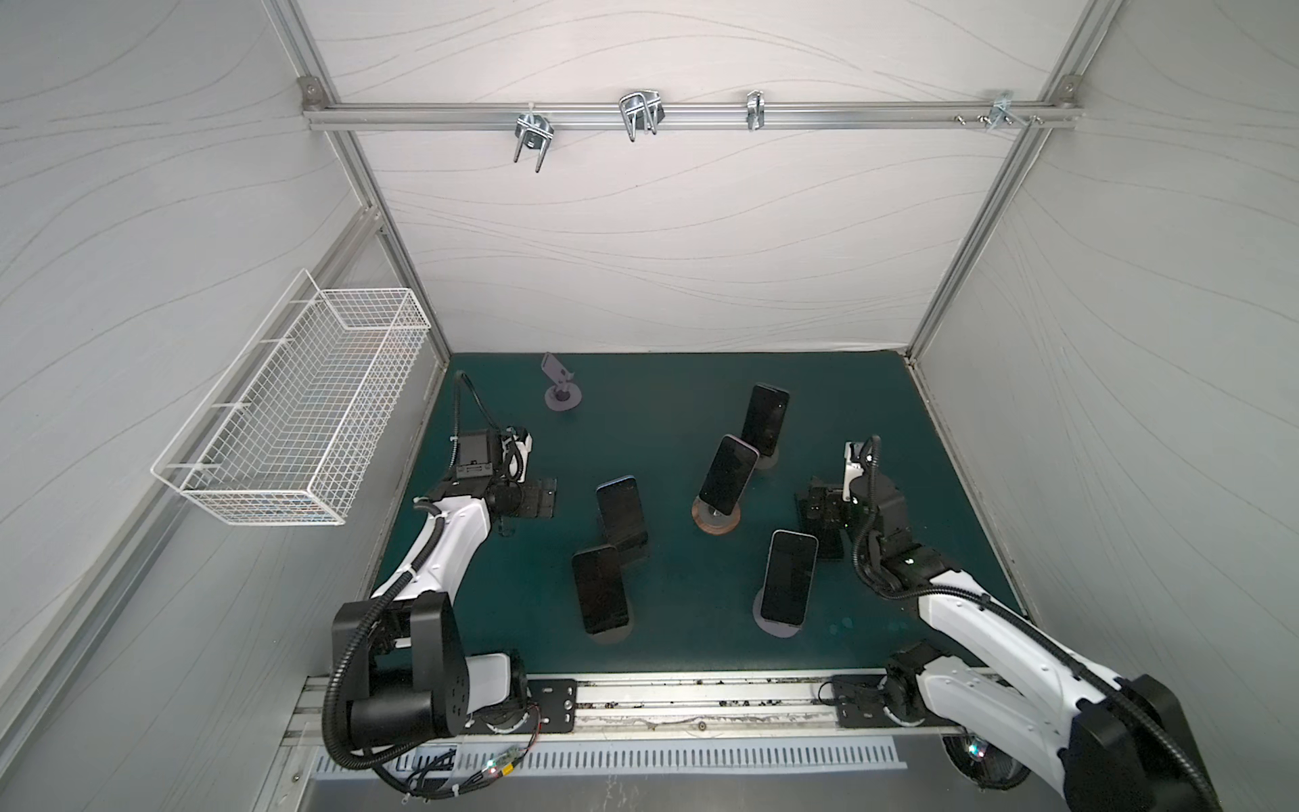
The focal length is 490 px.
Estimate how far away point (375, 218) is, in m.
0.954
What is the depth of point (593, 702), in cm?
76.4
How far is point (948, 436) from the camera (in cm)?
115.1
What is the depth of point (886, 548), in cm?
64.7
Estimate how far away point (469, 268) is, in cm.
107.2
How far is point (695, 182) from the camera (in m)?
0.931
